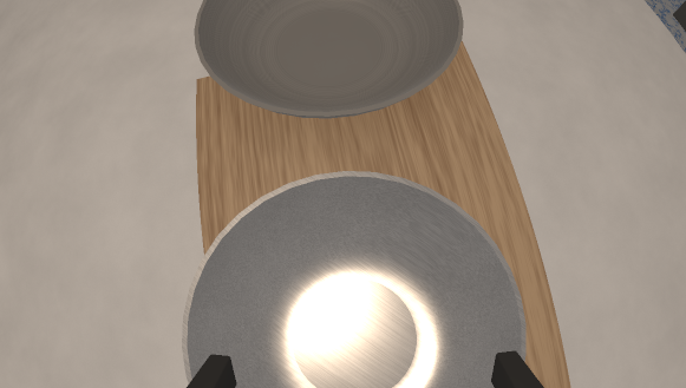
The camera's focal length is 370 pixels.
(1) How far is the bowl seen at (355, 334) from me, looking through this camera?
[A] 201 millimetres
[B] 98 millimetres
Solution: A
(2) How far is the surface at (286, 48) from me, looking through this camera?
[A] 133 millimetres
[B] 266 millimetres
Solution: B
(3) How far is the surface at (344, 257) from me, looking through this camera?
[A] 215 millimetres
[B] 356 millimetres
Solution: A
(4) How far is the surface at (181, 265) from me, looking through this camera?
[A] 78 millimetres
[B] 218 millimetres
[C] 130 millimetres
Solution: B
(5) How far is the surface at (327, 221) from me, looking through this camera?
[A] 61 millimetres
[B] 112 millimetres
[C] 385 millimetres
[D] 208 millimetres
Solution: D
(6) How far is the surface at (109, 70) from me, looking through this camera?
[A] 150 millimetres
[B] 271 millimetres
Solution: B
